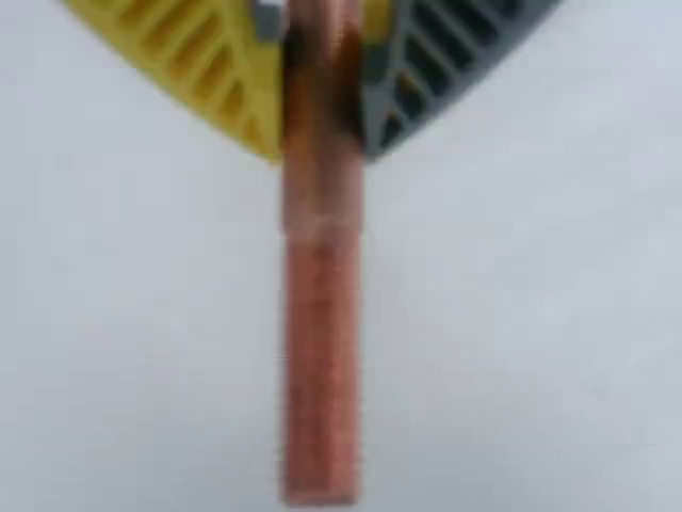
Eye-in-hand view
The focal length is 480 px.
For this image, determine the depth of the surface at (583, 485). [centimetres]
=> 18.7cm.
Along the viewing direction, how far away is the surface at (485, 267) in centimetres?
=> 17.9cm.
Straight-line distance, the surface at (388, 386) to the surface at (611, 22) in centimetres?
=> 15.2cm.
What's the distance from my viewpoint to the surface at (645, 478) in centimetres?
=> 18.3cm.
